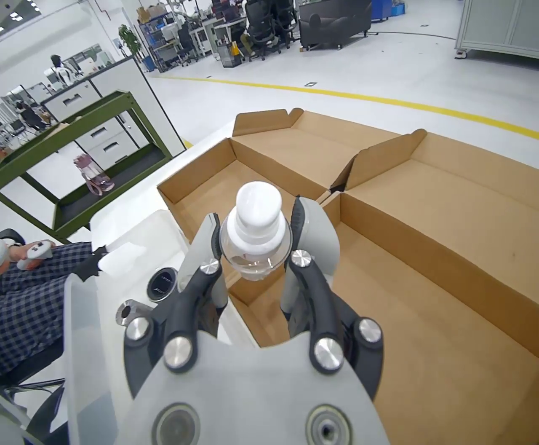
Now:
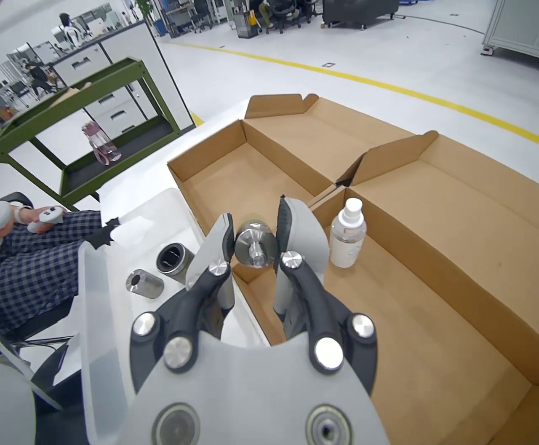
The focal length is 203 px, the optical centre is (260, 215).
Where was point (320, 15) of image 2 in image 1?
[298, 40]
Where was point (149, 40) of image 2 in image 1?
[137, 74]
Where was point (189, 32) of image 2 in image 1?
[177, 66]
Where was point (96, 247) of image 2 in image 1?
[84, 279]
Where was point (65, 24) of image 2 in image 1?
[57, 65]
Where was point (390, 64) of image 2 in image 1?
[369, 77]
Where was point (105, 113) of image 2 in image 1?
[97, 146]
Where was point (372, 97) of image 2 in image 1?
[355, 109]
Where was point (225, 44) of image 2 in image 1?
[212, 74]
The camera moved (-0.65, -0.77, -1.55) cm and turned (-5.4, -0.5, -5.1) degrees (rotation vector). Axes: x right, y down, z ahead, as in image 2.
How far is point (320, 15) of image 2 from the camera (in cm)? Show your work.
Same point in image 1: (298, 40)
Lens distortion: too large to triangulate
Depth by eye ≈ 360.5 cm
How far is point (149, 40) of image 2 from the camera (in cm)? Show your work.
Same point in image 1: (137, 74)
Lens distortion: too large to triangulate
Depth by eye ≈ 148.3 cm
